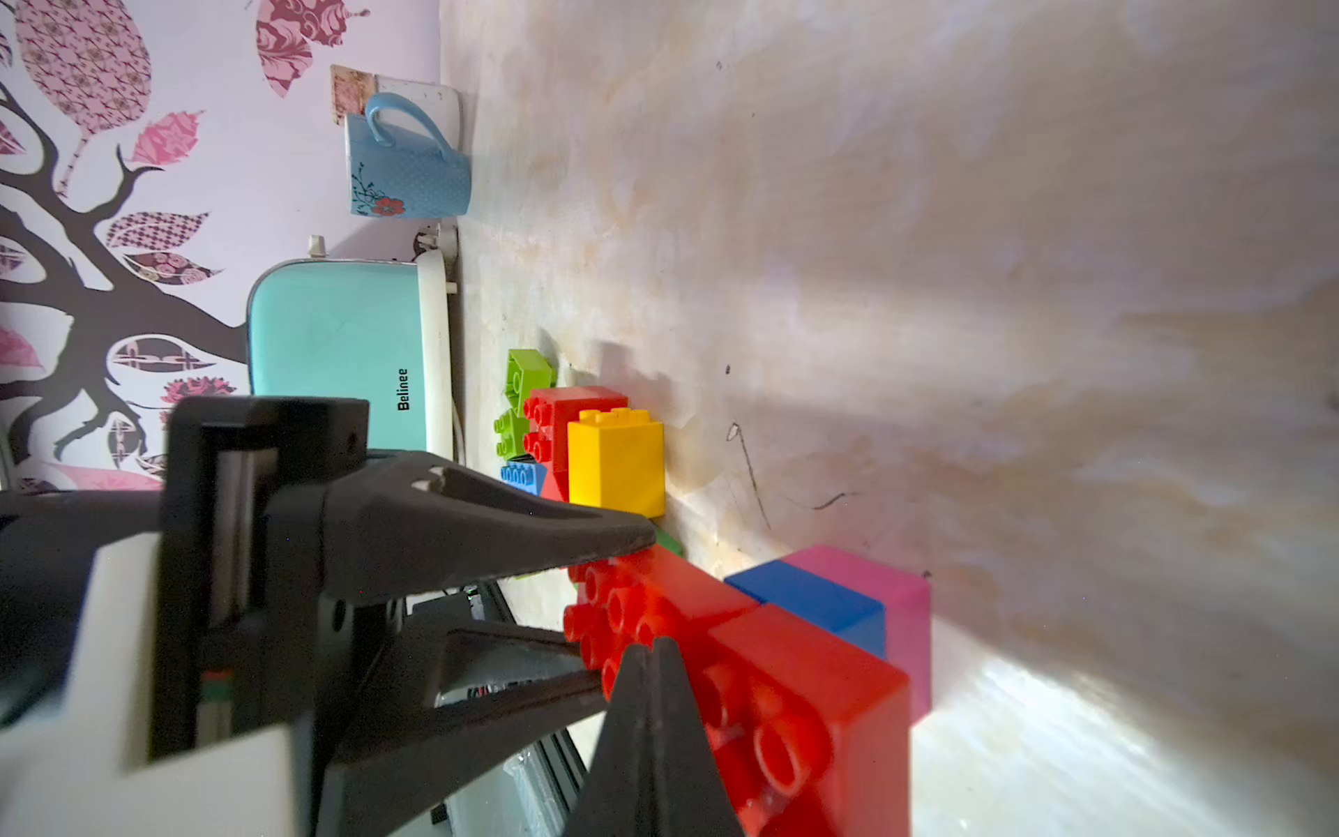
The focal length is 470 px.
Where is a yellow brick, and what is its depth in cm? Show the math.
Position in the image: (616, 443)
Opposite edges: (568, 462), (663, 462)
Size in pixels = 663 - 568 = 95 px
Real size ~ 4.1 cm
Depth = focal length * real size / size in pixels = 470 * 4.1 / 95 = 20.3 cm
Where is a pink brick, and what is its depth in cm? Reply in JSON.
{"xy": [899, 588], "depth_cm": 11.0}
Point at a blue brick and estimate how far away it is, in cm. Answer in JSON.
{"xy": [825, 602], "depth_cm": 10.5}
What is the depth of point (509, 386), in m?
0.317
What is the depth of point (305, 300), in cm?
46.2
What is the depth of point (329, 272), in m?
0.468
